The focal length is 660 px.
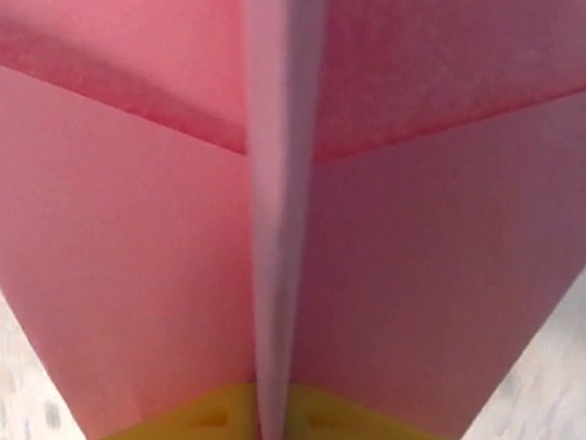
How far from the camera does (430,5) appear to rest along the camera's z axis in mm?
67

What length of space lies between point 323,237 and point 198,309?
0.060 ft

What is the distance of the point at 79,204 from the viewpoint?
0.073 meters

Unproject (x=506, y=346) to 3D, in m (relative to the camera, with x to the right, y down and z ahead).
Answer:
(0.028, 0.016, 0.089)

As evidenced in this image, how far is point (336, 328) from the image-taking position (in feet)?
0.267

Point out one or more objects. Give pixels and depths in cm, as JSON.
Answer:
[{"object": "pink wings", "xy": [140, 151], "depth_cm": 7.0}]

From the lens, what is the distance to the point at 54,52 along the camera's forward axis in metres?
0.066

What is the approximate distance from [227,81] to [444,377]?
4.9 centimetres

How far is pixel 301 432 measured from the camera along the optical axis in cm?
7.7

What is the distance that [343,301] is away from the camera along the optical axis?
79 mm

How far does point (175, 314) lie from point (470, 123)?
41mm

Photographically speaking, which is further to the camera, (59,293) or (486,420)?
(486,420)

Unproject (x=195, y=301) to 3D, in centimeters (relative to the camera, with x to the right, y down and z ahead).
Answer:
(-1.2, 1.0, 7.9)

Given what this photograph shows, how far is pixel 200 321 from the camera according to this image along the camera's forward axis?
3.19 inches

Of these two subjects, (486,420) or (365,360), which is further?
(486,420)

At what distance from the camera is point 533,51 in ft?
0.227
